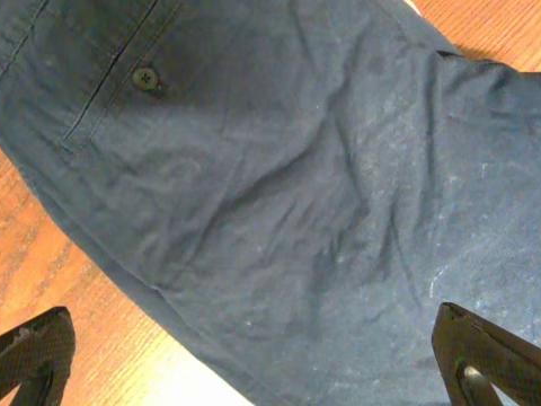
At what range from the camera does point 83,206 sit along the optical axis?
23.7 centimetres

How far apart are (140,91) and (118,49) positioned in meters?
0.029

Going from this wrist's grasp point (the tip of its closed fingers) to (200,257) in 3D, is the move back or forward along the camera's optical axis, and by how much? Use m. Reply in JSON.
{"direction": "forward", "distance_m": 0.149}

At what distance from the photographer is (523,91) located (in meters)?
0.263

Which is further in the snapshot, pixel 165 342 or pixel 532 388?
pixel 165 342

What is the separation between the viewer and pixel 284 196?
0.814 feet

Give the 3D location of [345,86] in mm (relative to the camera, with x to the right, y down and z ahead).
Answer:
(49, -77, 245)

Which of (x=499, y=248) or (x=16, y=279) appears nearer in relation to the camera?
(x=16, y=279)

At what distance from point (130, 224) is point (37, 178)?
69 millimetres

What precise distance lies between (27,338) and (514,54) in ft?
1.167

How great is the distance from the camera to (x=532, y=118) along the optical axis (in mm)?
265

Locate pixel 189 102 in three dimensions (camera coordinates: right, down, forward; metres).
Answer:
(-0.053, -0.066, 0.236)

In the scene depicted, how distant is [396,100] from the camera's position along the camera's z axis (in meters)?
0.250

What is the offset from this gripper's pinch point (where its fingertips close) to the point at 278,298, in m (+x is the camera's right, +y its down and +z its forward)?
(0.011, 0.031, 0.158)

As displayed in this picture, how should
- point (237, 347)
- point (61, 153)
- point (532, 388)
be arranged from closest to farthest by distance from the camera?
point (532, 388), point (61, 153), point (237, 347)

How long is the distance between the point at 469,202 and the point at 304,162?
11.8 cm

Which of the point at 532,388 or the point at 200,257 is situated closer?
the point at 532,388

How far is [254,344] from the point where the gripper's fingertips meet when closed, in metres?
0.172

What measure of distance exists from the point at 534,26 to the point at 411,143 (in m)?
0.153

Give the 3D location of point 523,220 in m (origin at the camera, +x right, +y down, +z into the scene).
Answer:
(0.177, 0.012, 0.265)

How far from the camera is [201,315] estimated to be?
0.246m

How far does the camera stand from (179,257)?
242 millimetres

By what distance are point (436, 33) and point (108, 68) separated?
8.81 inches

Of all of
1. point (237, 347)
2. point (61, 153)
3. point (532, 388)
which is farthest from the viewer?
point (237, 347)

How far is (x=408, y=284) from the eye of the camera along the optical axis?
0.260 meters

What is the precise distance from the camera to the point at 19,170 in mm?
237

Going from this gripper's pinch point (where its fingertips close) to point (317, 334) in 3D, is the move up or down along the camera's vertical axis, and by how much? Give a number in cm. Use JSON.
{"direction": "down", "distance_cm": 5.8}
